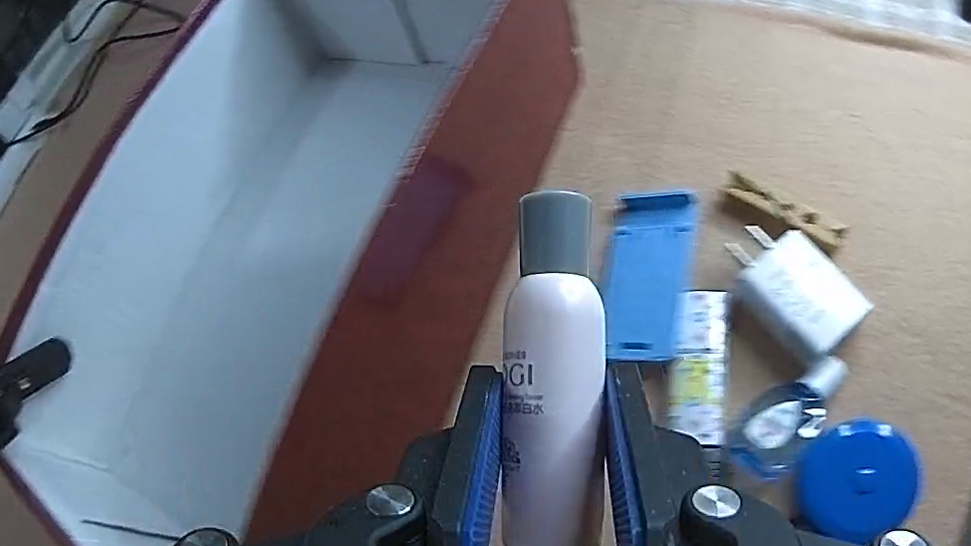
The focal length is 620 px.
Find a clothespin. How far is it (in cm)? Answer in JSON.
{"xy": [783, 211], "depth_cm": 26.0}
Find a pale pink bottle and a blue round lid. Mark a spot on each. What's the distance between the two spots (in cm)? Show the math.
Pale pink bottle: at (554, 381), depth ≈ 10.7 cm
Blue round lid: at (858, 475), depth ≈ 19.6 cm
Difference in the image plane ≈ 13.2 cm
Depth difference = 19.6 - 10.7 = 8.9 cm
Straight-line distance = √(difference in the image plane² + depth difference²) = √(13.2² + 8.9²) = 15.9 cm
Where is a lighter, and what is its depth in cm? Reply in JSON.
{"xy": [699, 360], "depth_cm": 23.6}
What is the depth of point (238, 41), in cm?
31.3
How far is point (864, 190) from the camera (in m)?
0.27
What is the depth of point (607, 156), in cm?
30.4
